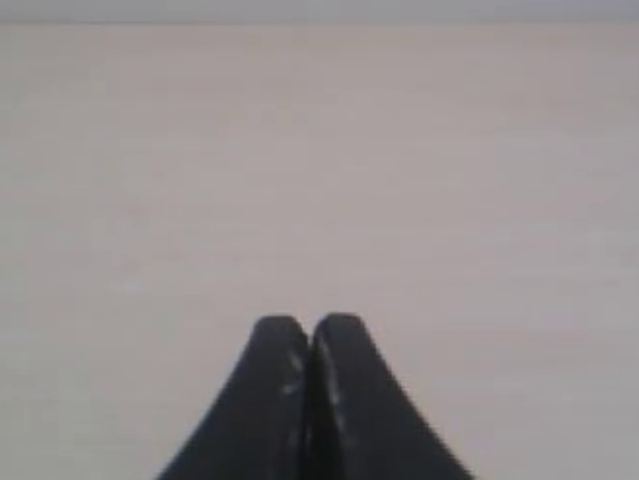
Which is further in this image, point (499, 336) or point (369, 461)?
point (499, 336)

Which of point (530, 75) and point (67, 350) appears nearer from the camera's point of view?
point (67, 350)

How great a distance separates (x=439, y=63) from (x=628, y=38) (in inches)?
5.93

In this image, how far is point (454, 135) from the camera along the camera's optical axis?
1.843 ft

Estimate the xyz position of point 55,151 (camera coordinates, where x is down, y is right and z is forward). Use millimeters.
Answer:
(-49, -147, 530)

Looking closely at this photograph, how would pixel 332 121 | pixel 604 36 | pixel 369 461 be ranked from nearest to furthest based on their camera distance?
pixel 369 461
pixel 332 121
pixel 604 36

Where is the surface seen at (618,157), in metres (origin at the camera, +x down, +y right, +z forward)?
(-0.048, 0.171, 0.551)

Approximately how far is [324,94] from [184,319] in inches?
8.81

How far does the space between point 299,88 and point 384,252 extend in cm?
17.4

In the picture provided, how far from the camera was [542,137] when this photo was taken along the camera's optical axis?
564mm

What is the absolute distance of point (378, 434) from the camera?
9.1 centimetres

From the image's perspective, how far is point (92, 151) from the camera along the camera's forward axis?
53.2 centimetres

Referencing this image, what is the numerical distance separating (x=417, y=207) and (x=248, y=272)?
10.2 centimetres

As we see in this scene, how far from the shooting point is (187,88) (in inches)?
23.45

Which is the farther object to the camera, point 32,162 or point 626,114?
point 626,114

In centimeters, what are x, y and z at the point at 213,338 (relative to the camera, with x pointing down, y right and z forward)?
(4.1, -4.5, 41.5)

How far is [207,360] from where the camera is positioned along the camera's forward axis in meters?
0.404

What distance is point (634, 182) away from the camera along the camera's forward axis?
52.9 cm

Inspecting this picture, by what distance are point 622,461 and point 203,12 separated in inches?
16.81

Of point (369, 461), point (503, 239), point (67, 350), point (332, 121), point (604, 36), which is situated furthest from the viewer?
point (604, 36)

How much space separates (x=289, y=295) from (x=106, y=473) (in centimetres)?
11.8

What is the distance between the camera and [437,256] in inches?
18.36

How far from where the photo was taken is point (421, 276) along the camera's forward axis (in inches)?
17.91
